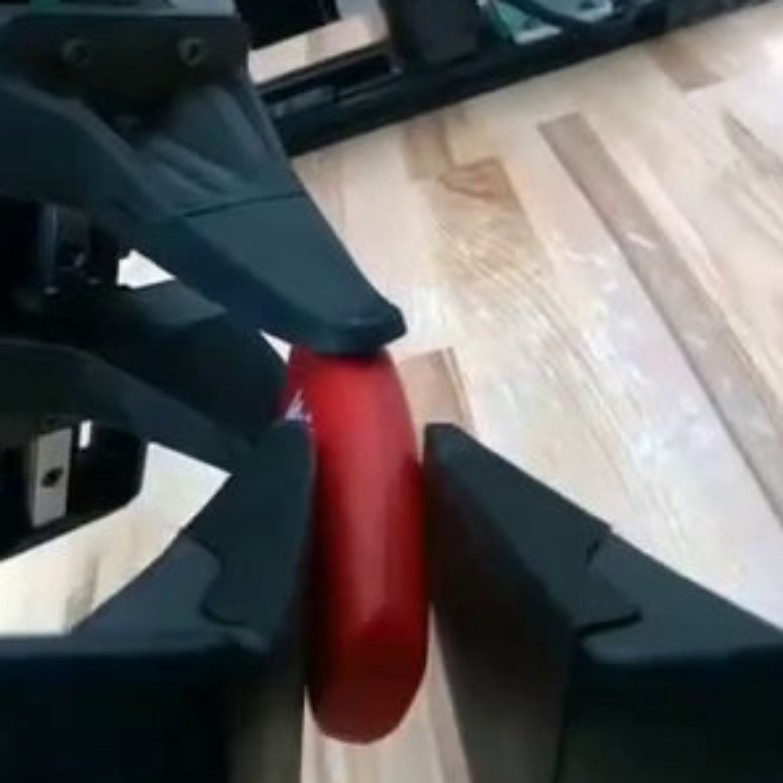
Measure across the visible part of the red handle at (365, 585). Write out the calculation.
Real size: about 4.8 cm
Edge pixels: (349, 362), (377, 739)
Size in pixels = sqrt((377 - 349)^2 + (739 - 362)^2) = 378 px
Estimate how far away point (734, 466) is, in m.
0.239
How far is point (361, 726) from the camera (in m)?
0.092
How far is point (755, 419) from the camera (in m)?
0.248
